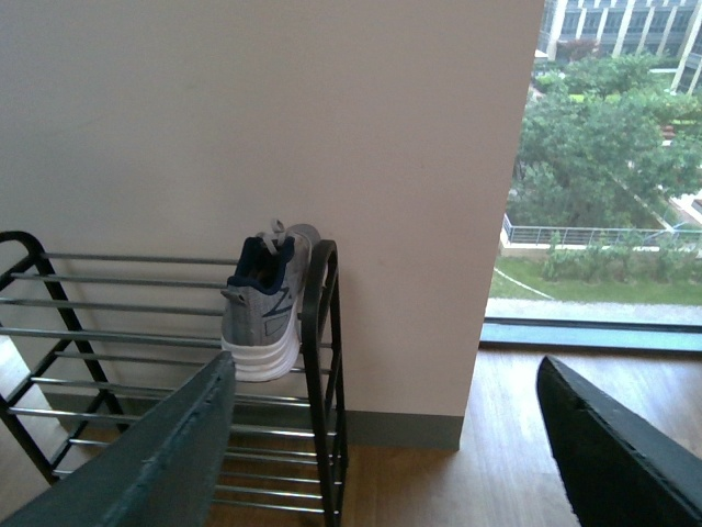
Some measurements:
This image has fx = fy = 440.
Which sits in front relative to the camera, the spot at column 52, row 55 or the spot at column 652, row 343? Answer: Going with the spot at column 52, row 55.
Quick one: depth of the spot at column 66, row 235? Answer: 68.2 cm or so.
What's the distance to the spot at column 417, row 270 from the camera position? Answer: Maybe 66.8 cm.
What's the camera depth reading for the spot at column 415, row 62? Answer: 50.8 cm.
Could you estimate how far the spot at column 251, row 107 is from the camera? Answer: I'd estimate 55.1 cm.
